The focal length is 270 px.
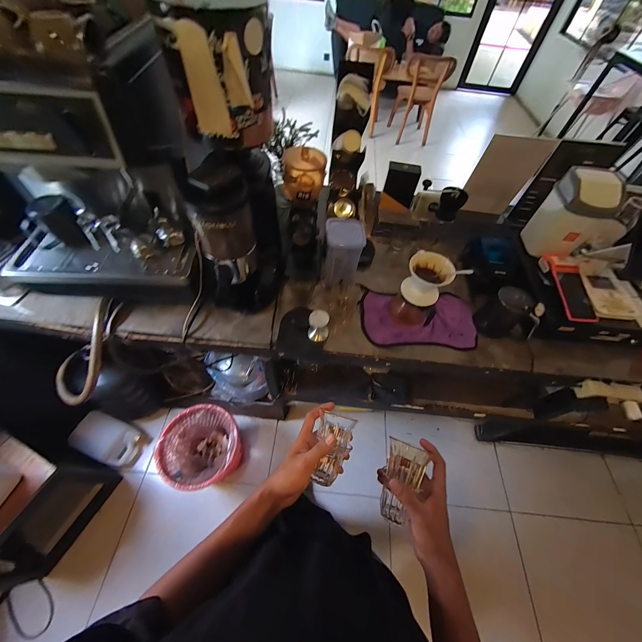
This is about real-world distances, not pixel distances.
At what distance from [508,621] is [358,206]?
1881mm

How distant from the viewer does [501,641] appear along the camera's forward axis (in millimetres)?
1198

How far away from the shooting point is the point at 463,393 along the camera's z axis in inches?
44.81

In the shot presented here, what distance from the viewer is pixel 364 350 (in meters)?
0.766

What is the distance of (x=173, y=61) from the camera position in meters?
0.422

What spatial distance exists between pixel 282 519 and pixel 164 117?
769 millimetres

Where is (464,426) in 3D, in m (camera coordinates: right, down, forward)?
(0.806, 0.594, 1.541)

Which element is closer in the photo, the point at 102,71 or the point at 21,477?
the point at 102,71

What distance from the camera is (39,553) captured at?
1.107 metres

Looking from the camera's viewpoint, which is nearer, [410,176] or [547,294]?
[547,294]

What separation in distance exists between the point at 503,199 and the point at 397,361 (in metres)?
0.763

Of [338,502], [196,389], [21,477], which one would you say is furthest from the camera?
[196,389]

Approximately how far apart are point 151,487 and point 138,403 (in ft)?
1.283

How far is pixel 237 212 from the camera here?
0.529 m

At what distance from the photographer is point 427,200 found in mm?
1042

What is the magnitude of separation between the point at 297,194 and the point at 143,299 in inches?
20.92

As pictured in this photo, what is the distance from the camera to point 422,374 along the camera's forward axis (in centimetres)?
115.9

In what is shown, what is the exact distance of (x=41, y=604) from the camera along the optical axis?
1.091 meters

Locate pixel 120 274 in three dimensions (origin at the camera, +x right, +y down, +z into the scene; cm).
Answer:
(-48.4, -11.3, 66.1)

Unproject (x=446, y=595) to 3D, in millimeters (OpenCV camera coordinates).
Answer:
(162, 353, 352)

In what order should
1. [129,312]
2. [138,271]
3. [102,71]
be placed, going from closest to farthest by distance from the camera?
[102,71]
[138,271]
[129,312]

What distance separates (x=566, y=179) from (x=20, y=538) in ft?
7.369
